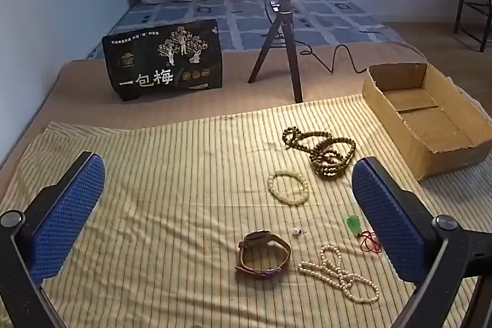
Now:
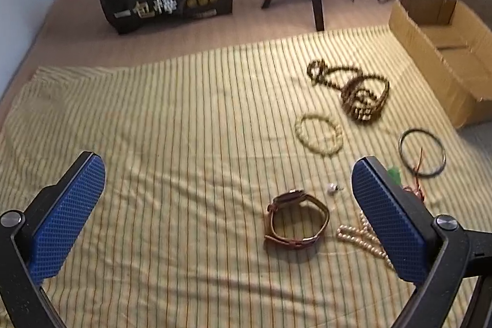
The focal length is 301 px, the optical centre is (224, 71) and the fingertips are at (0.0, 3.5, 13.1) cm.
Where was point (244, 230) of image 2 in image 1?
[219, 263]
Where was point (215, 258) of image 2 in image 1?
[193, 284]
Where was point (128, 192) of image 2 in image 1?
[124, 229]
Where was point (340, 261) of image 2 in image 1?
[301, 291]
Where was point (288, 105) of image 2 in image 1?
[263, 165]
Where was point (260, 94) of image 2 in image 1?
[240, 155]
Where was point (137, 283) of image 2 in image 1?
[127, 301]
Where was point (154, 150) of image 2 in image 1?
[148, 197]
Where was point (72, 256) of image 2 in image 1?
[72, 274]
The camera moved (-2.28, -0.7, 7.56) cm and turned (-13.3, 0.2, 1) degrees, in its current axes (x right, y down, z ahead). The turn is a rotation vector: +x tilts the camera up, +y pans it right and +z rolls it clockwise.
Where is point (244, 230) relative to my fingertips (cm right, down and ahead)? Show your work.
Same point in image 1: (219, 263)
Lens distortion: too large to triangulate
Depth by eye ≈ 25.9 cm
Right of the camera ≈ 2.0 cm
Down from the camera ≈ 15.3 cm
Offset = (right, down, depth) − fingertips = (2.0, 15.3, 25.9) − (0.0, 3.5, 13.1) = (2.0, 11.8, 12.8) cm
Would the fingertips close on that exact spot? no
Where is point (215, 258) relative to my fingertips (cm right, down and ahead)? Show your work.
Same point in image 1: (193, 284)
Lens distortion: too large to triangulate
Depth by eye ≈ 23.9 cm
Right of the camera ≈ -0.8 cm
Down from the camera ≈ 17.4 cm
Offset = (right, down, depth) − fingertips = (-0.8, 17.4, 23.9) − (0.0, 3.5, 13.1) = (-0.8, 13.9, 10.8) cm
Would the fingertips close on that exact spot? no
